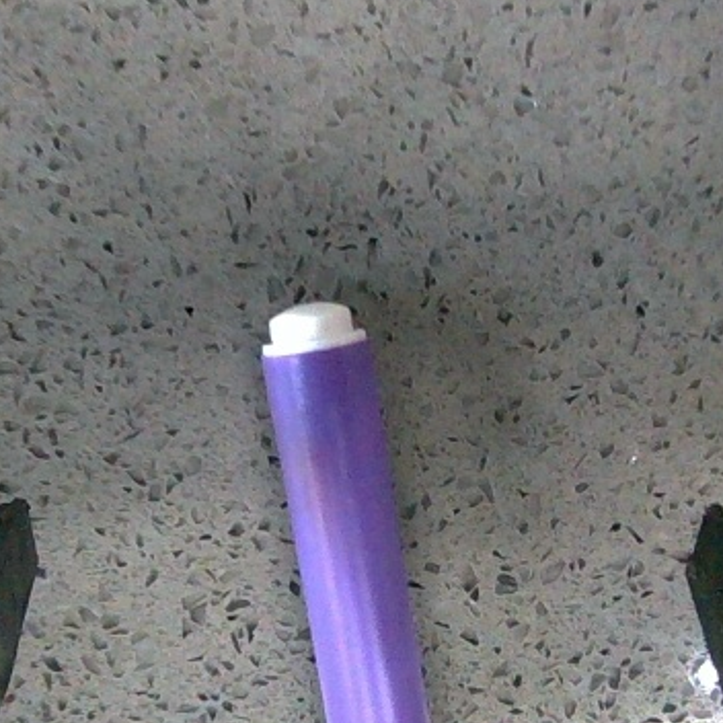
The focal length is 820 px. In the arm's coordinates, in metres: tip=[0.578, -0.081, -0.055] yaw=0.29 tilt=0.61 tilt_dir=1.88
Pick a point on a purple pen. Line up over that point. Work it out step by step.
Purple pen: at (348, 582)
Spot straight below the gripper: (342, 523)
Error right in the picture ~ 0.002 m
Error up in the picture ~ -0.009 m
Picture right, in the arm's axes = (cos(yaw), sin(yaw)) = (cos(0.29), sin(0.29)) = (0.958, 0.286)
Picture up, in the arm's axes = (-sin(yaw), cos(yaw)) = (-0.286, 0.958)
Move = error right * picture right + error up * picture up = 0.002 * (0.958, 0.286) + (-0.009) * (-0.286, 0.958) = (0.004, -0.008) m
New position = tip + move = (0.578, -0.081) + (0.004, -0.008) = (0.582, -0.089) m
Length of the move = sqrt(0.004**2 + (-0.008)**2) = 0.009 m
Lined up before moving (within 0.02 m)? 0.009 < 0.02, so yes
